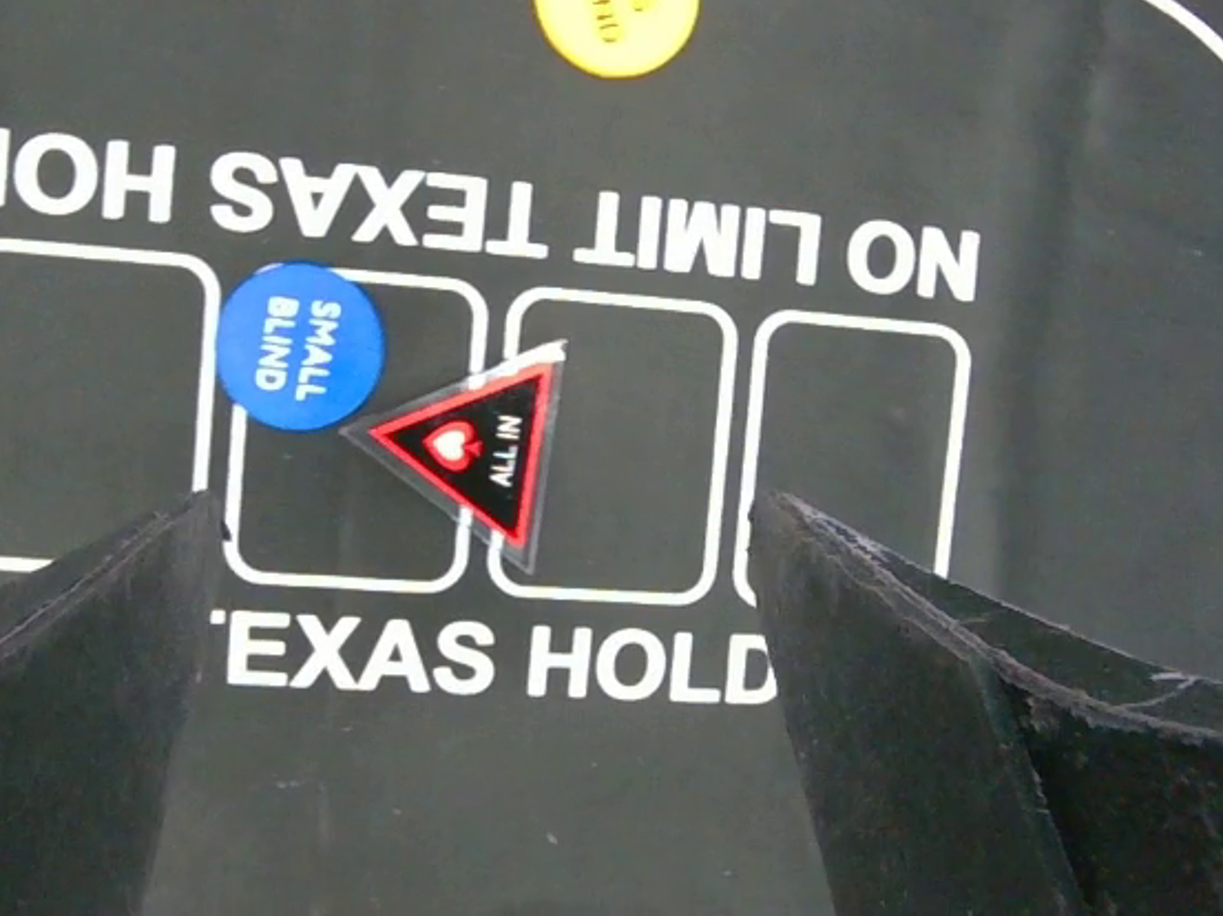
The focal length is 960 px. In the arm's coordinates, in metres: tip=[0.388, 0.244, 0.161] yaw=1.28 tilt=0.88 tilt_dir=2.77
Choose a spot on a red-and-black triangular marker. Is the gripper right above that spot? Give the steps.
Red-and-black triangular marker: pixel (463, 441)
Where the gripper would land: (435, 516)
Gap right in the image: about 0.008 m
Gap up in the image: about 0.022 m
Image right, in the arm's axes = (cos(yaw), sin(yaw)) = (cos(1.28), sin(1.28)) = (0.287, 0.958)
Image up, in the arm's axes = (-sin(yaw), cos(yaw)) = (-0.958, 0.287)
Move = gap right * image right + gap up * image up = 0.008 * (0.287, 0.958) + 0.022 * (-0.958, 0.287) = (-0.019, 0.014) m
New position = tip + move = (0.388, 0.244) + (-0.019, 0.014) = (0.369, 0.258) m
Length of the move = sqrt((-0.019)^2 + 0.014^2) = 0.024 m
Lined up (within 0.02 m)? 0.024 >= 0.02, so no
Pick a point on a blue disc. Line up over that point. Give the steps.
Blue disc: pixel (299, 324)
Where the gripper would land: (435, 516)
Gap right in the image: about -0.041 m
Gap up in the image: about 0.057 m
Image right, in the arm's axes = (cos(yaw), sin(yaw)) = (cos(1.28), sin(1.28)) = (0.287, 0.958)
Image up, in the arm's axes = (-sin(yaw), cos(yaw)) = (-0.958, 0.287)
Move = gap right * image right + gap up * image up = -0.041 * (0.287, 0.958) + 0.057 * (-0.958, 0.287) = (-0.066, -0.023) m
New position = tip + move = (0.388, 0.244) + (-0.066, -0.023) = (0.322, 0.221) m
Length of the move = sqrt((-0.066)^2 + (-0.023)^2) = 0.070 m
Lined up before the move (within 0.02 m)? 0.070 >= 0.02, so no
